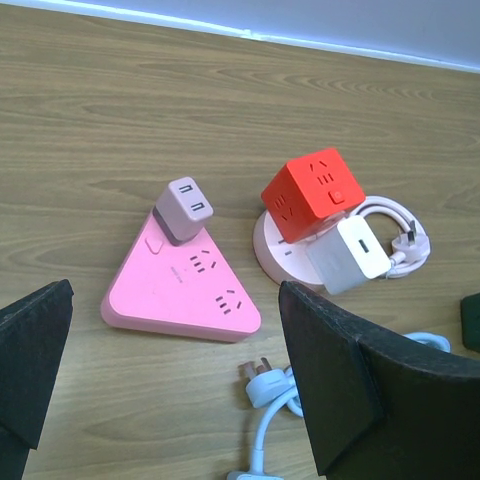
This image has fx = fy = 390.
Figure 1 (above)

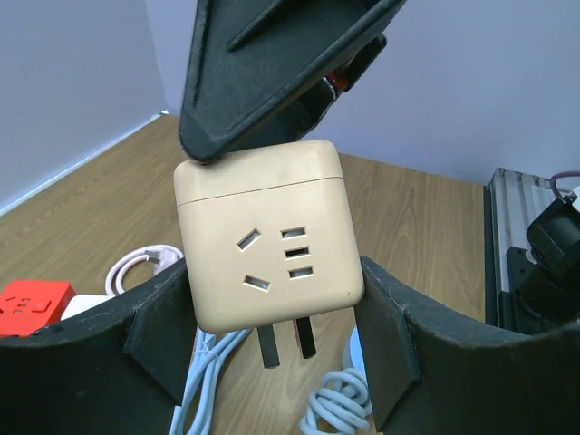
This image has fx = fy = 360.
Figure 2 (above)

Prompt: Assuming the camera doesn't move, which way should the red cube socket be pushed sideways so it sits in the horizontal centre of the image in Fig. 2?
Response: right

